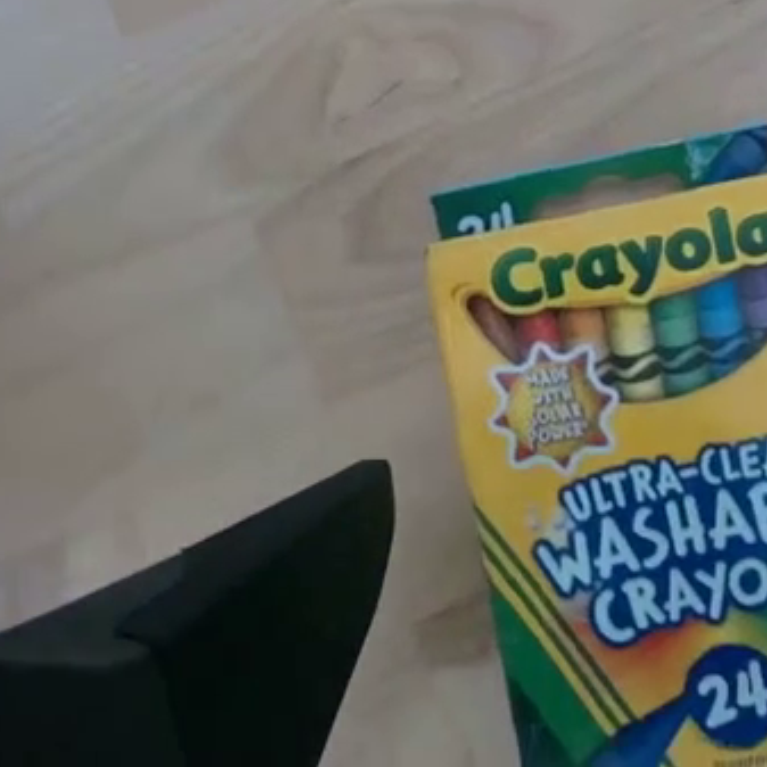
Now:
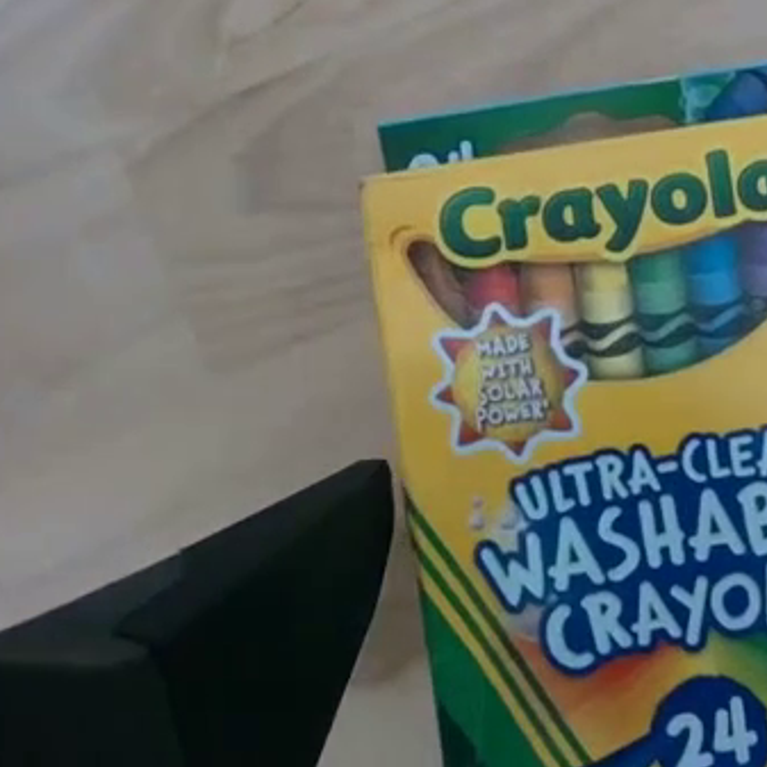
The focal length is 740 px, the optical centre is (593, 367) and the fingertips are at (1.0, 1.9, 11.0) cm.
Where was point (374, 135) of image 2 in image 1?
[429, 202]
